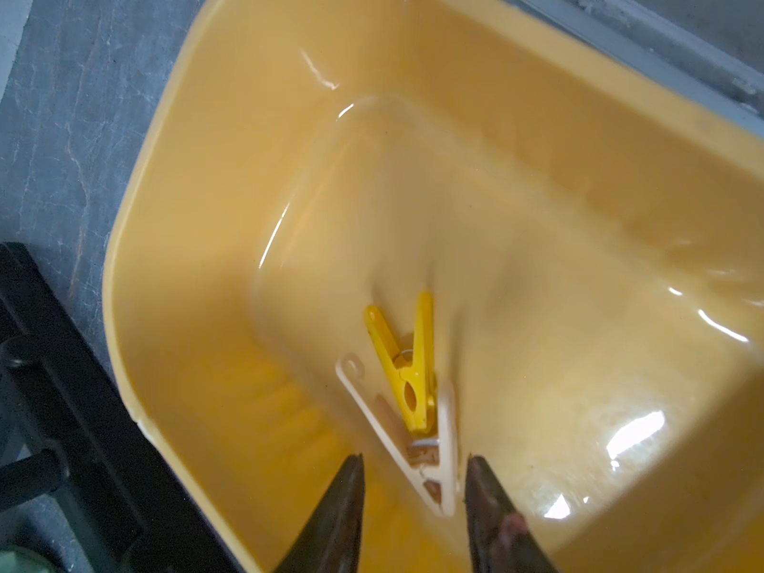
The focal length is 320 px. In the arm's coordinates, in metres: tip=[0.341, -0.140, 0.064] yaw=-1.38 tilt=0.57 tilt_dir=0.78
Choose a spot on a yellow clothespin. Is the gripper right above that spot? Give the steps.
Yellow clothespin: at (411, 371)
Where the gripper would land: (456, 412)
Error right in the picture ≈ -0.019 m
Error up in the picture ≈ 0.017 m
Picture right, in the arm's axes = (cos(yaw), sin(yaw)) = (cos(-1.38), sin(-1.38)) = (0.190, -0.982)
Picture up, in the arm's axes = (-sin(yaw), cos(yaw)) = (0.982, 0.190)
Move = error right × picture right + error up × picture up = -0.019 × (0.190, -0.982) + 0.017 × (0.982, 0.190) = (0.013, 0.022) m
New position = tip + move = (0.341, -0.140) + (0.013, 0.022) = (0.354, -0.118) m
Length of the move = √(0.013² + 0.022²) = 0.026 m
Lined up (within 0.02 m)? 0.026 ≥ 0.02, so no
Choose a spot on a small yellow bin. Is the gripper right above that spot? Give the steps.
Small yellow bin: at (385, 150)
Where the gripper would land: (456, 412)
Error right in the picture ≈ -0.035 m
Error up in the picture ≈ 0.110 m
Picture right, in the arm's axes = (cos(yaw), sin(yaw)) = (cos(-1.38), sin(-1.38)) = (0.190, -0.982)
Picture up, in the arm's axes = (-sin(yaw), cos(yaw)) = (0.982, 0.190)
Move = error right × picture right + error up × picture up = -0.035 × (0.190, -0.982) + 0.110 × (0.982, 0.190) = (0.101, 0.055) m
New position = tip + move = (0.341, -0.140) + (0.101, 0.055) = (0.442, -0.085) m
Length of the move = √(0.101² + 0.055²) = 0.115 m
Lined up (within 0.02 m)? 0.115 ≥ 0.02, so no
